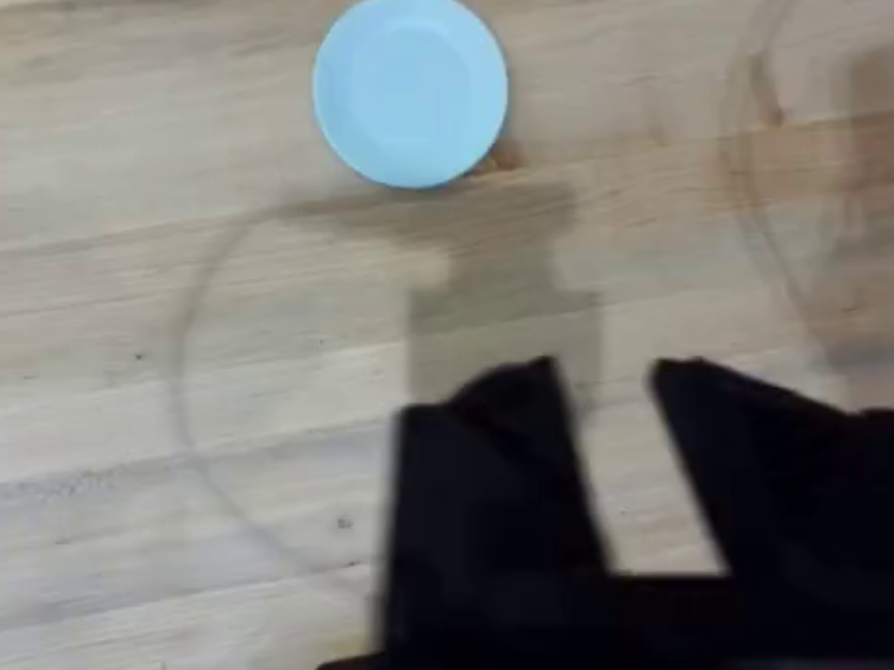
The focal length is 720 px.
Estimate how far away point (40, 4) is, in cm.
41.4
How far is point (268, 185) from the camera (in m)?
0.430
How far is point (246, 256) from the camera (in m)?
0.433
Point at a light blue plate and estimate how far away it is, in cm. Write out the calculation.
Pixel: (407, 87)
Edge pixels: (313, 89), (509, 89)
Apparent size = 509 − 313 = 196 px
True size ≈ 11.6 cm
Depth = focal length × true size ÷ apparent size = 720 × 11.6 ÷ 196 = 42.6 cm
